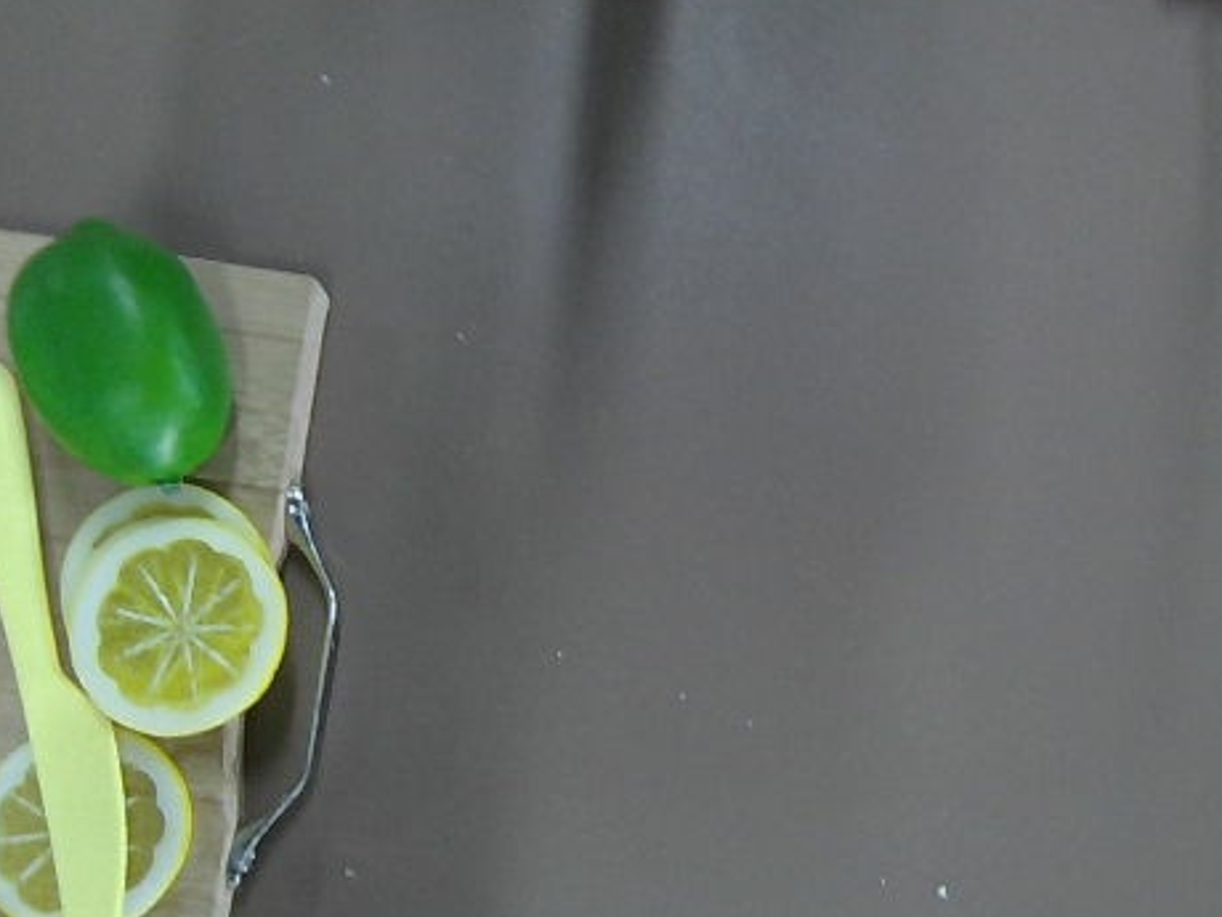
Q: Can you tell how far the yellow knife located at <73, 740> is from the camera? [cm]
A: 33.7 centimeters
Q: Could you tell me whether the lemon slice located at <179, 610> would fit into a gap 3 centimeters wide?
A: no
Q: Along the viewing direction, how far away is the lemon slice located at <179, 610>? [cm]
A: 33.6 centimeters
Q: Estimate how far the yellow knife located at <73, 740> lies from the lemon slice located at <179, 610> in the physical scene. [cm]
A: 4.7 centimeters
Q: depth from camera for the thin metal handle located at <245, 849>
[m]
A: 0.351 meters
